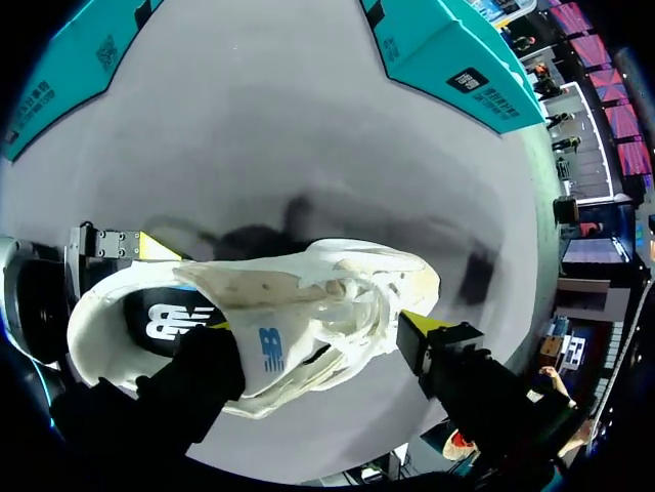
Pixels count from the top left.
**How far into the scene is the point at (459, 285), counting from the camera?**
From the lens, the point at (459, 285) is about 0.272 metres away.

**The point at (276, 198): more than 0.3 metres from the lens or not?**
no

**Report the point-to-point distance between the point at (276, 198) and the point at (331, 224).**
A straight line from the point at (276, 198) to the point at (331, 224) would be 0.056 metres long.

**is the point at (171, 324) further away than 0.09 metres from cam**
yes

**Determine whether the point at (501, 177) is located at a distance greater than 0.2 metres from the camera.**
yes

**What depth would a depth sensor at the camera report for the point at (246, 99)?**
The range from the camera to the point at (246, 99) is 0.175 metres.

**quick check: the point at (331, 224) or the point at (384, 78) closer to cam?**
Of the point at (331, 224) and the point at (384, 78), the lower depth value goes to the point at (331, 224).

